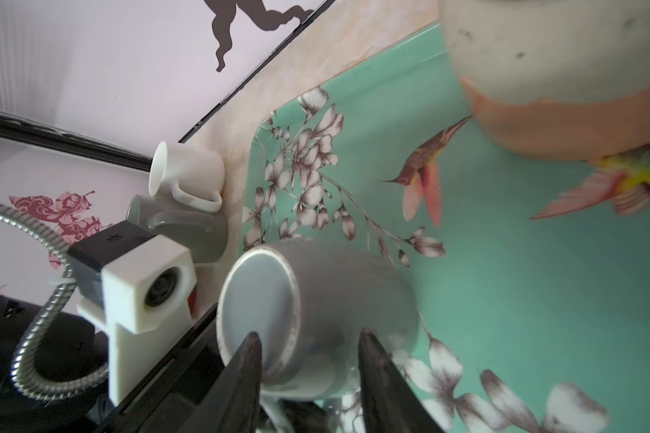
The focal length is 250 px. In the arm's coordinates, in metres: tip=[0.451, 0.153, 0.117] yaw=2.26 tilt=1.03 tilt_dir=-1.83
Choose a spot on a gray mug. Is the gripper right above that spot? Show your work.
Gray mug: pixel (195, 228)
Where the gripper would land: (387, 329)
Error right in the image ≈ -0.260 m
Error up in the image ≈ 0.091 m
Image right, in the arm's axes = (cos(yaw), sin(yaw)) = (cos(2.26), sin(2.26)) = (-0.636, 0.772)
Image up, in the arm's axes = (-sin(yaw), cos(yaw)) = (-0.772, -0.636)
Move = error right * image right + error up * image up = -0.260 * (-0.636, 0.772) + 0.091 * (-0.772, -0.636) = (0.095, -0.259) m
New position = tip + move = (0.451, 0.153) + (0.095, -0.259) = (0.546, -0.106) m
Distance to move = sqrt(0.095^2 + (-0.259)^2) = 0.276 m
Lined up (within 0.02 m)? 0.276 >= 0.02, so no
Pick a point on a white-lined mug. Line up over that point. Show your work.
White-lined mug: pixel (188, 171)
Where the gripper would land: (387, 329)
Error right in the image ≈ -0.277 m
Error up in the image ≈ 0.170 m
Image right, in the arm's axes = (cos(yaw), sin(yaw)) = (cos(2.26), sin(2.26)) = (-0.636, 0.772)
Image up, in the arm's axes = (-sin(yaw), cos(yaw)) = (-0.772, -0.636)
Move = error right * image right + error up * image up = -0.277 * (-0.636, 0.772) + 0.170 * (-0.772, -0.636) = (0.045, -0.322) m
New position = tip + move = (0.451, 0.153) + (0.045, -0.322) = (0.496, -0.169) m
Distance to move = sqrt(0.045^2 + (-0.322)^2) = 0.325 m
Already lined up (within 0.02 m)? 0.325 >= 0.02, so no
